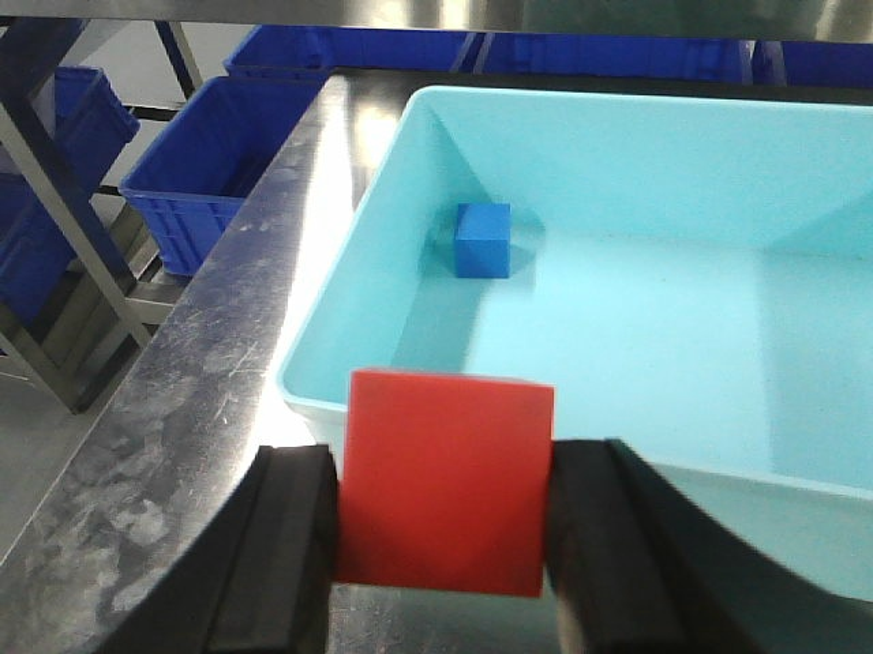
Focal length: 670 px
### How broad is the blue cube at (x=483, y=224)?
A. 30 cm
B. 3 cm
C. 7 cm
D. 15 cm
B

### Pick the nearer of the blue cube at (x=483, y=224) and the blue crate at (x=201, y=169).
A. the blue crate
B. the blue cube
B

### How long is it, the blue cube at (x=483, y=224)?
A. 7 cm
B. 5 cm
B

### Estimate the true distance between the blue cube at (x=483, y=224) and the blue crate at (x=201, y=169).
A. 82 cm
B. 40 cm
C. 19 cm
A

